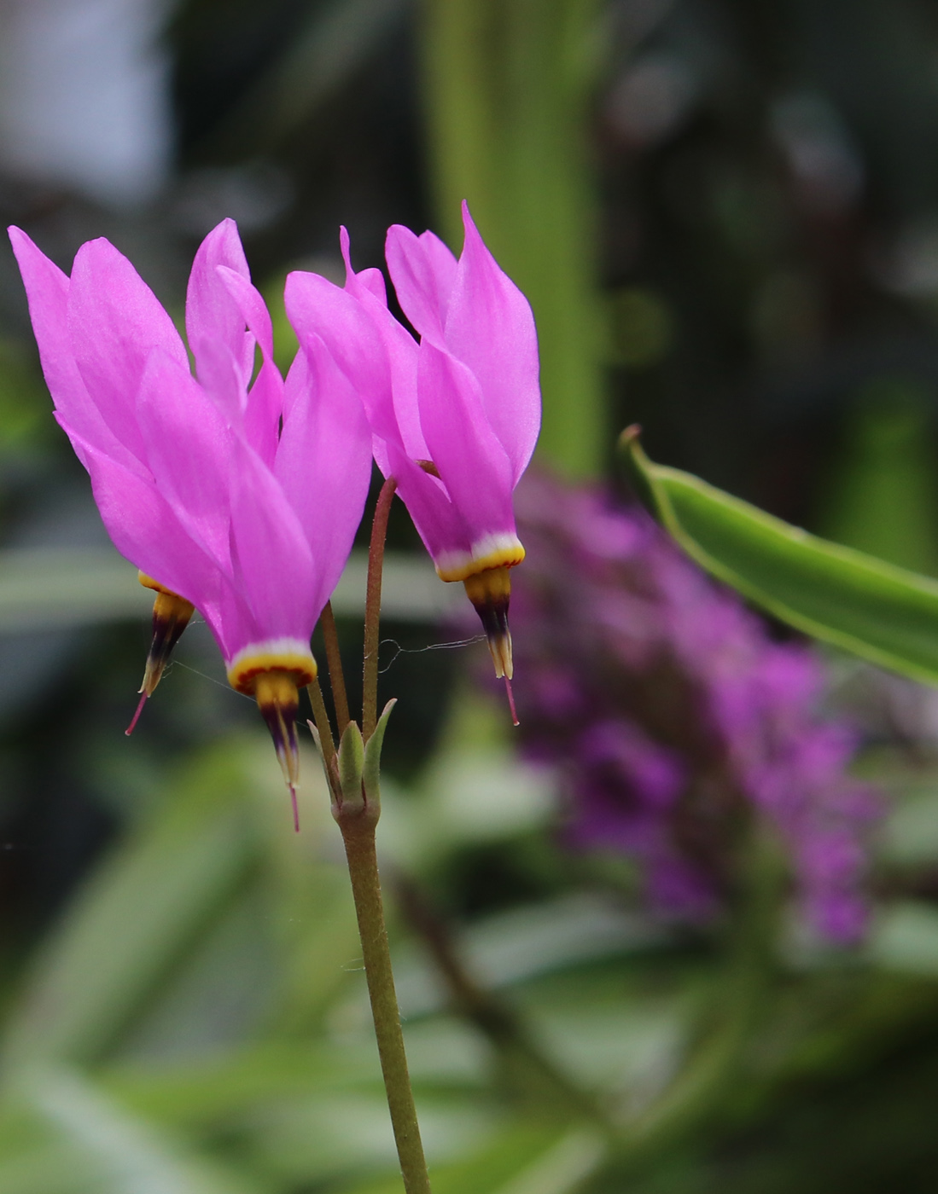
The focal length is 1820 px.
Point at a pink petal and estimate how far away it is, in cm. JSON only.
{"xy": [326, 465], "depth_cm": 14.5}
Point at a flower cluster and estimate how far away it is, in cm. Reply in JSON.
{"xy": [296, 438], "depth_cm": 14.5}
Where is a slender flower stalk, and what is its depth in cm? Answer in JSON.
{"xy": [335, 668], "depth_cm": 14.0}
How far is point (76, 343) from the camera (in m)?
0.149
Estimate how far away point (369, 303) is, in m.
0.152
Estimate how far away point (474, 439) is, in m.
0.147
